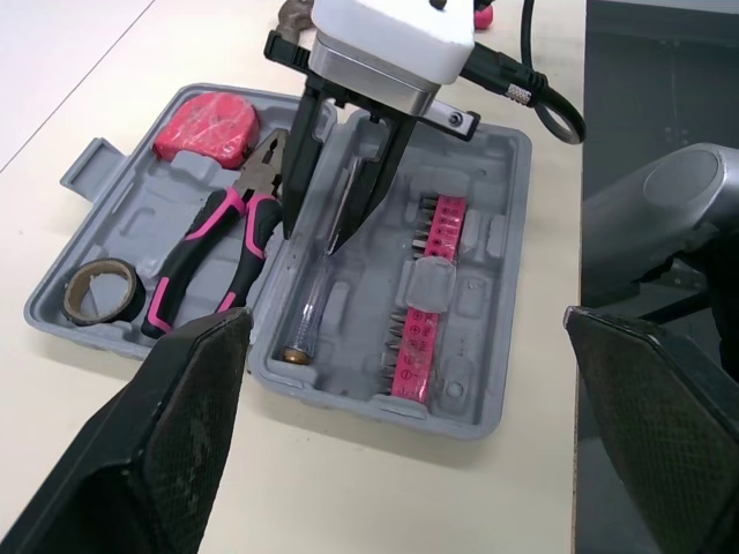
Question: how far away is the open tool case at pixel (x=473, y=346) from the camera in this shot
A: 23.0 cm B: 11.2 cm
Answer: A

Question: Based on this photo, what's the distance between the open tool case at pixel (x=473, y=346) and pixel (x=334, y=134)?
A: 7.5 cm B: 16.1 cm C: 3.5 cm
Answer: B

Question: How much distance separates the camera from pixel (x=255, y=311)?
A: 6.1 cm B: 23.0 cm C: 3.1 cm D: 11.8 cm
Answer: B

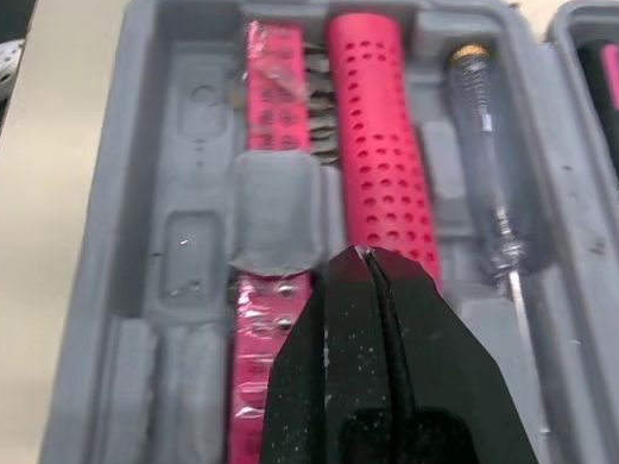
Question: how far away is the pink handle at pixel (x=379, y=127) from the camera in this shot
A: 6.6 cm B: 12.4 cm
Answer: B

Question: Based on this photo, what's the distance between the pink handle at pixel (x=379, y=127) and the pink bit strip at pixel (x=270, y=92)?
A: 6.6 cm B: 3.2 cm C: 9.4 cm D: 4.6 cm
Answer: B

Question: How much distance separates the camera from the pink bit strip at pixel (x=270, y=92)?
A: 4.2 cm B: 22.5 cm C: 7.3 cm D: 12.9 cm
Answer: D

